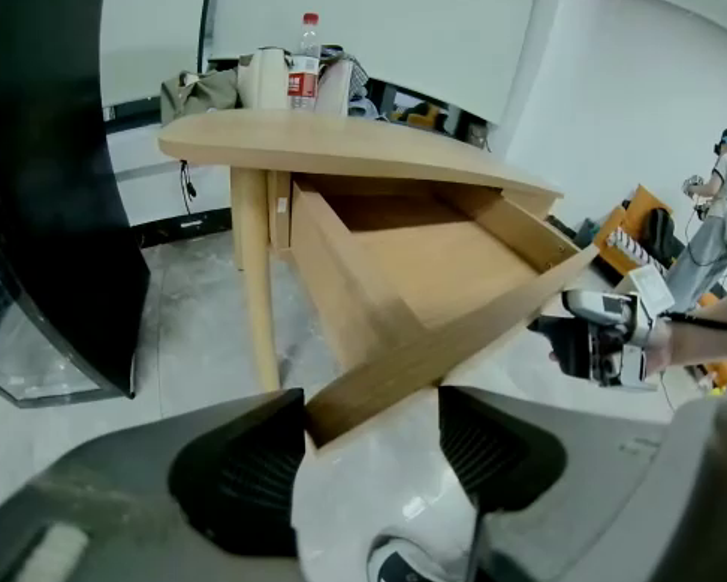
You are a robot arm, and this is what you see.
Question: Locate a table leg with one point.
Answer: <258, 277>

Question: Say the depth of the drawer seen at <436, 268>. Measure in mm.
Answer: 262 millimetres

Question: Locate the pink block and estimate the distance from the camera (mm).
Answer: There isn't a pink block in this view.

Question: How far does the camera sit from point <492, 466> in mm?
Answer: 57 millimetres

